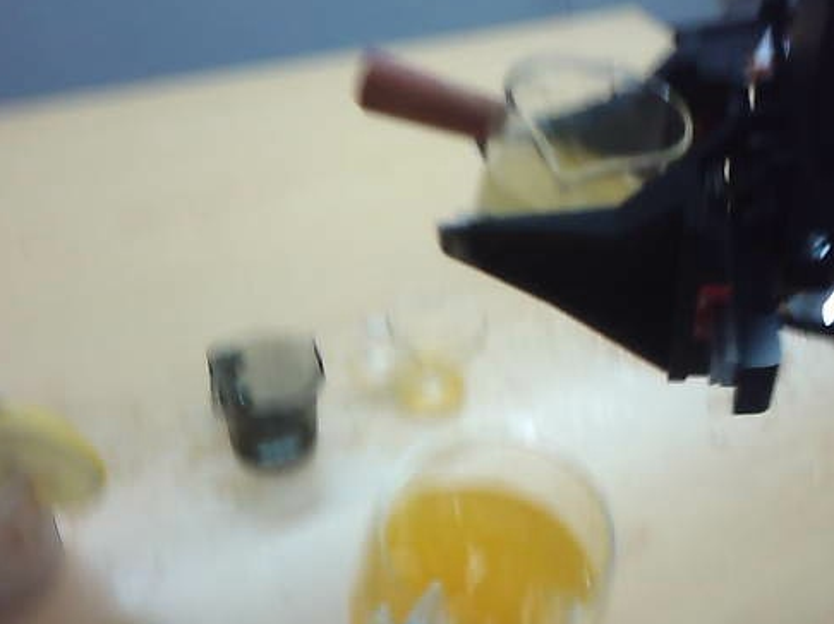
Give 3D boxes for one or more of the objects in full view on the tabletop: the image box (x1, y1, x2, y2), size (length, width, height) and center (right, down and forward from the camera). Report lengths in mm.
1. small clear glass: [208, 334, 324, 470]; [59, 54, 57]; [-83, 54, 445] mm

